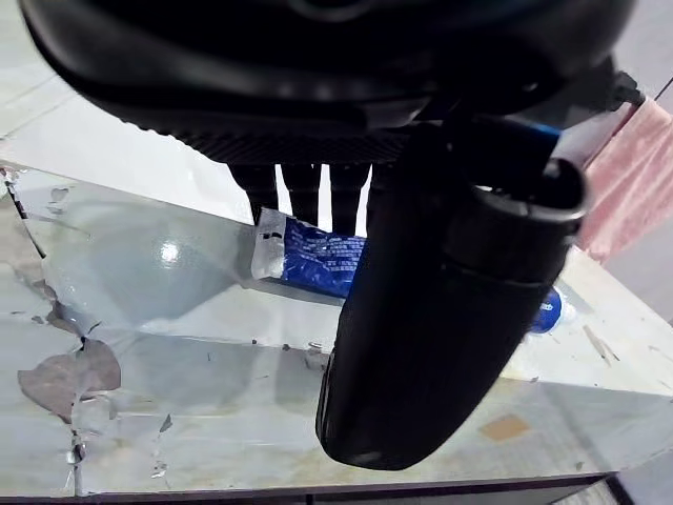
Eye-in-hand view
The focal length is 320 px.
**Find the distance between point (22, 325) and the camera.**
The depth is 9.5 centimeters.

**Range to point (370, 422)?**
It's 6.3 centimeters away.

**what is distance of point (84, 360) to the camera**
It's about 10.7 centimeters away.

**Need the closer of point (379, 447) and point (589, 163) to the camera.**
It looks like point (379, 447) is nearer.

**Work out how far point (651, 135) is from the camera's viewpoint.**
Maybe 59.9 centimeters.

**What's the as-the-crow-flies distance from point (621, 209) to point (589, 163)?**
Approximately 16.5 centimeters.

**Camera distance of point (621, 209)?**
Maybe 70.3 centimeters.

